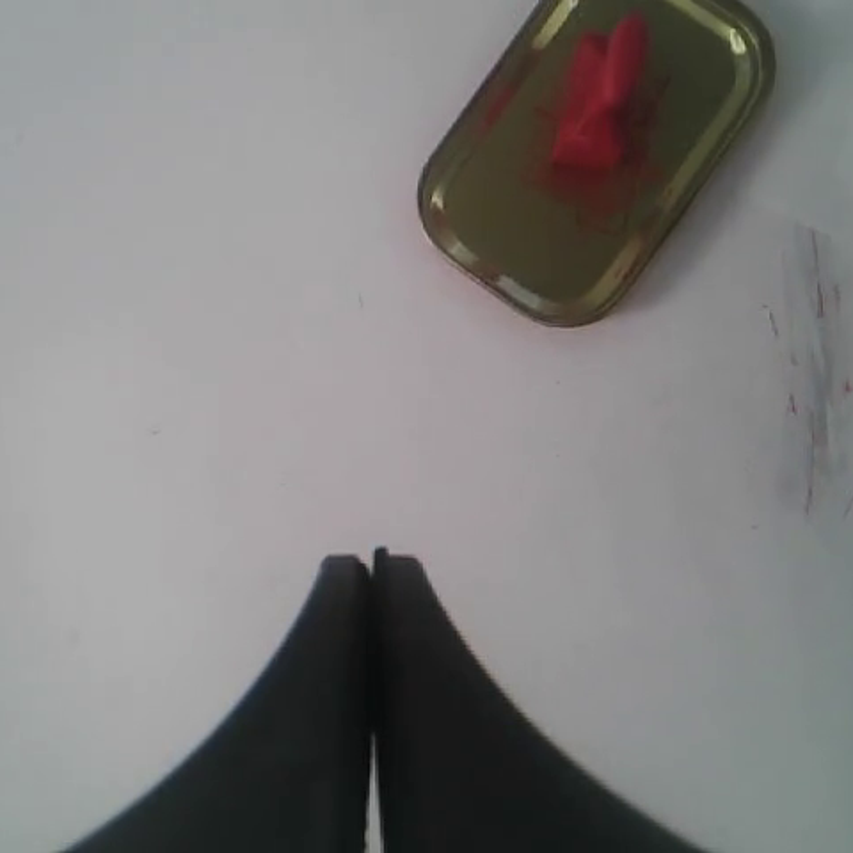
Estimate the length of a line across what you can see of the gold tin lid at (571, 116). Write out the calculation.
Real span ≈ 8.4 cm
Edges: (498, 64), (689, 200)
Span in the image = √((689 − 498)² + (200 − 64)²) = 234 px
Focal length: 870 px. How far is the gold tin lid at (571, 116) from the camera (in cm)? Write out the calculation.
Depth = focal length × real span / span in the image = 870 × 8.4 / 234 = 31.2 cm
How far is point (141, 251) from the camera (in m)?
0.320
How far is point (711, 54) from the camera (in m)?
0.318
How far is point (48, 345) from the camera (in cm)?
31.8
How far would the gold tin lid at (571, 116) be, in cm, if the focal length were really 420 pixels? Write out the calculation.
Depth = focal length × real span / span in the image = 420 × 8.4 / 234 = 15.1 cm
